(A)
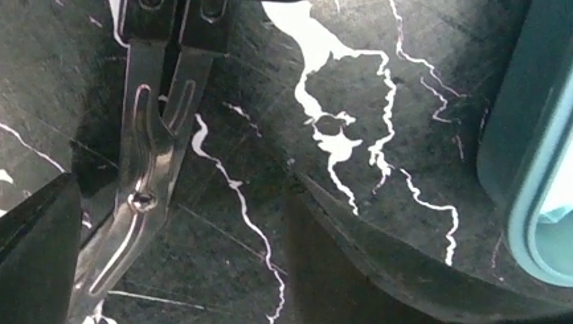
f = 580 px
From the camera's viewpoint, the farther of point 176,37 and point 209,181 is point 209,181.
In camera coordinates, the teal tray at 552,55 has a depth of 13.1 cm.
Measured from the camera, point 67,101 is 13.4 cm away.
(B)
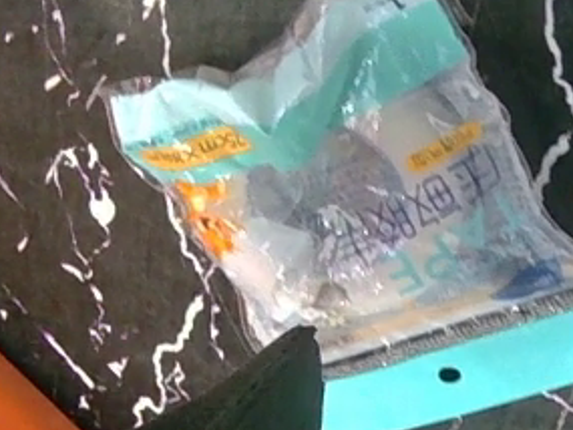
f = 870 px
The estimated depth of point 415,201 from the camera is 15.9 cm.
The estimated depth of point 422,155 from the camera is 15.5 cm.
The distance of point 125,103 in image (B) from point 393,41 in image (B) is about 5.2 cm.
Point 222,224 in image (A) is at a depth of 16.3 cm.
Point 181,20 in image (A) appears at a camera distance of 12.7 cm.
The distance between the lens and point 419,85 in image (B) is 15.0 cm.
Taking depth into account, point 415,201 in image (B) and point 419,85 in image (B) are 2.2 cm apart.
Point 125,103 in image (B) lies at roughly 16.9 cm from the camera.
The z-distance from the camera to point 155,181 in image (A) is 15.1 cm.
